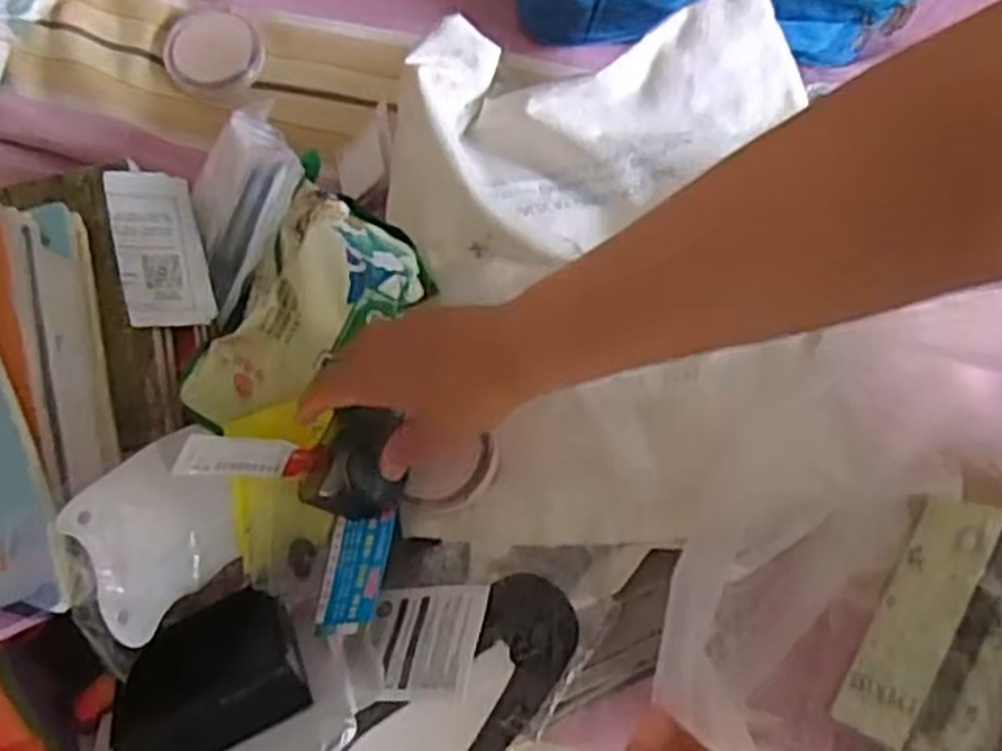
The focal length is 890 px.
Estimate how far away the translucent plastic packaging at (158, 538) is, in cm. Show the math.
Opposite edges: (196, 428), (129, 649)
True size ≈ 12.2 cm
Apparent size = sqrt((196 - 129)^2 + (649 - 428)^2) = 231 px
Depth = focal length * true size / apparent size = 890 * 12.2 / 231 = 47.0 cm
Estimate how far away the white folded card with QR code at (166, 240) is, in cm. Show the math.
Opposite edges: (139, 170), (173, 328)
True size ≈ 9.8 cm
Apparent size = sqrt((173 - 139)^2 + (328 - 170)^2) = 162 px
Depth = focal length * true size / apparent size = 890 * 9.8 / 162 = 53.8 cm
